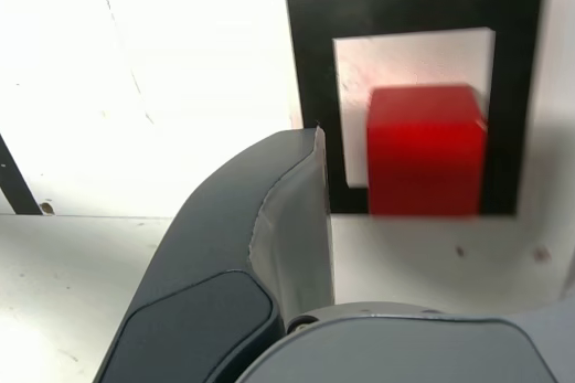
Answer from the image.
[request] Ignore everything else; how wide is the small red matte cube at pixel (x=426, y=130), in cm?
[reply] 4.0 centimetres
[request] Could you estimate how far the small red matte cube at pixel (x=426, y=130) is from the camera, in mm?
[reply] 148 millimetres
